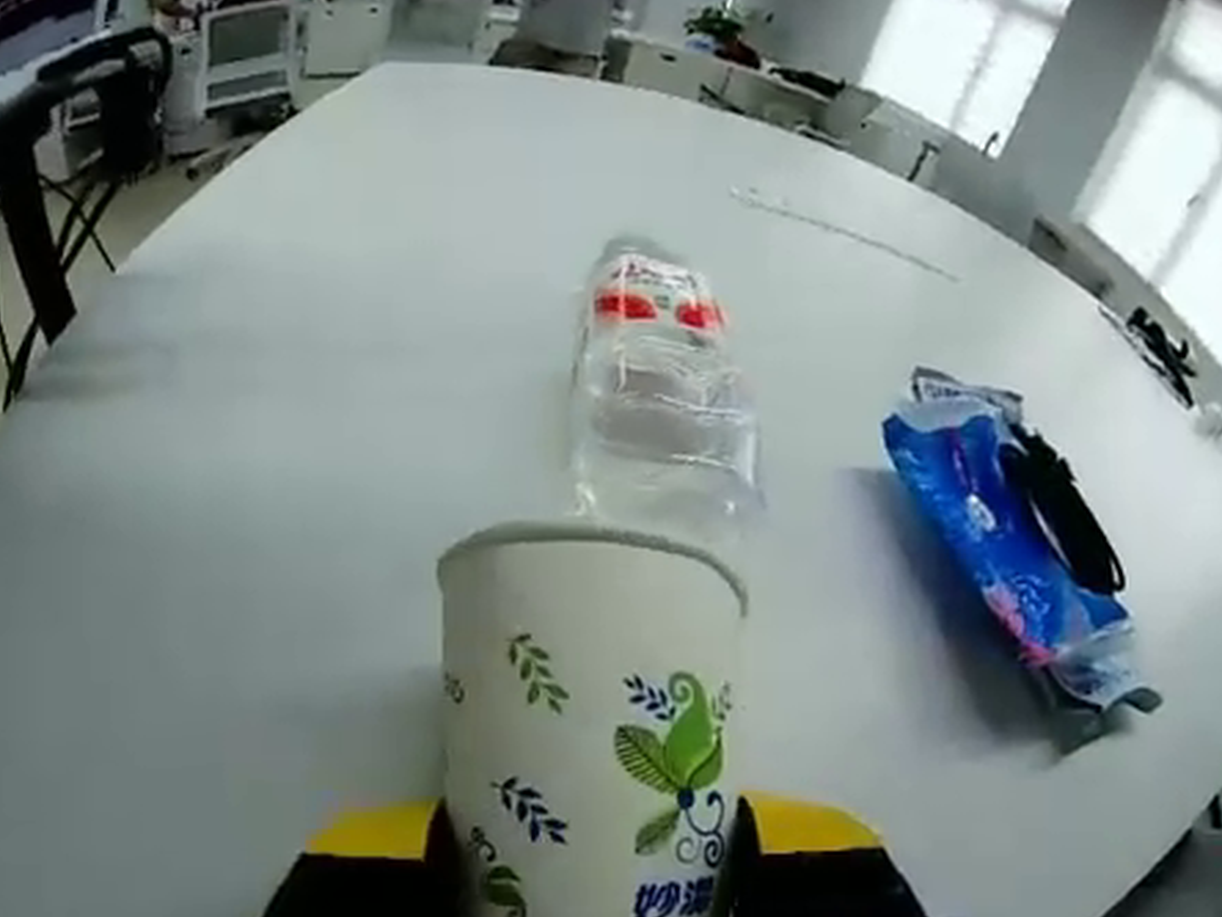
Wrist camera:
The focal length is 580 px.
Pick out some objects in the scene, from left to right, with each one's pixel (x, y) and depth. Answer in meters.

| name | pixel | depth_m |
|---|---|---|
| clear plastic bottle | [661, 419] | 0.170 |
| blue plastic packet | [945, 444] | 0.229 |
| black cable | [1033, 466] | 0.251 |

